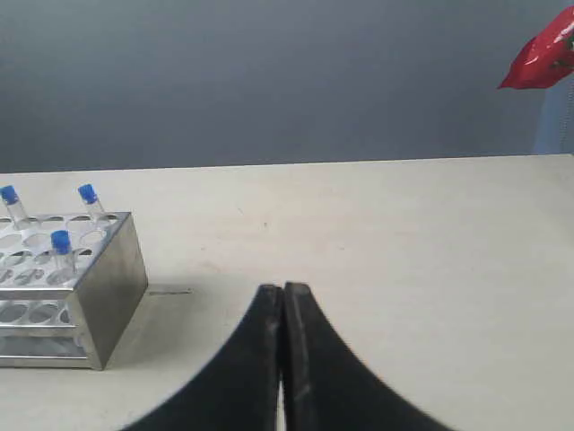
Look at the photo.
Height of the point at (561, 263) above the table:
0 mm
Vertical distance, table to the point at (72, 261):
89 mm
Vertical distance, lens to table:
285 mm
